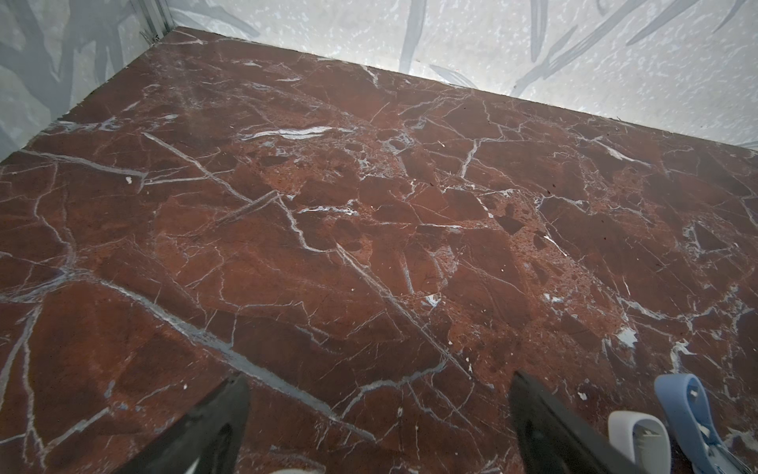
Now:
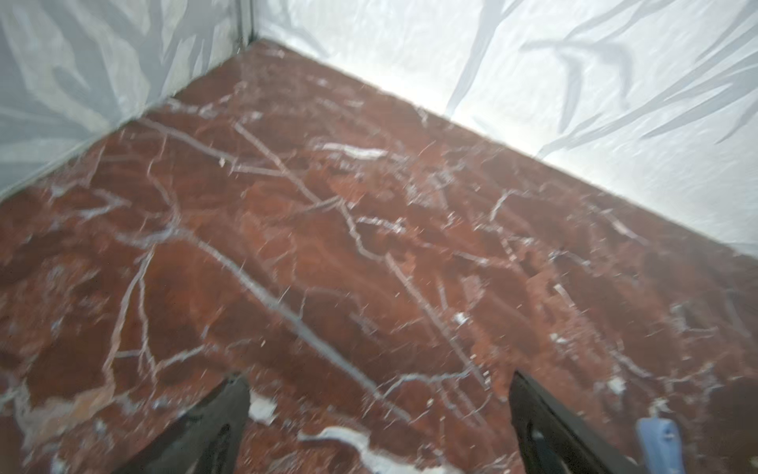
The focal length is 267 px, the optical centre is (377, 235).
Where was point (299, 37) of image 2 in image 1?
[220, 18]
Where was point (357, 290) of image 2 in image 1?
[303, 295]
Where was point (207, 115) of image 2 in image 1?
[109, 129]
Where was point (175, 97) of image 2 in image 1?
[68, 118]
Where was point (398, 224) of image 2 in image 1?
[349, 206]
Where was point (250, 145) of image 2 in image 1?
[163, 153]
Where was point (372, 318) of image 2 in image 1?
[323, 324]
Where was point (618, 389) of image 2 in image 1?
[630, 341]
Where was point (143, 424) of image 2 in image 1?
out of view
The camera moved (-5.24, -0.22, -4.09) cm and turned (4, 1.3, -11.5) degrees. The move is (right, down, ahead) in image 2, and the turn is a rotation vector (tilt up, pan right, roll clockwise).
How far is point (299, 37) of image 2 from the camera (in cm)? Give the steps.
Match in image 1: (220, 18)
Lens distortion: small, but non-square pixels can throw off triangulation
Estimated depth ~ 48.0 cm
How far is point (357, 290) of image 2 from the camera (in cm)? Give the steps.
Match in image 1: (303, 295)
Lens distortion: small
With the camera's turn undone = (303, 295) rotated by (-4, -1.3, 11.5) degrees = (283, 298)
Disparity in x = 283 - 357 = -74 px
Pixels from centre = 283 - 377 = -94 px
Depth = (focal length * move right - pixels from centre * move ahead) / disparity = (267 * (-5.24) - (-94) * (-4.09)) / (-74) = (-1399.08 - 384.46) / (-74) = -1783.54 / (-74) = 24.1 cm
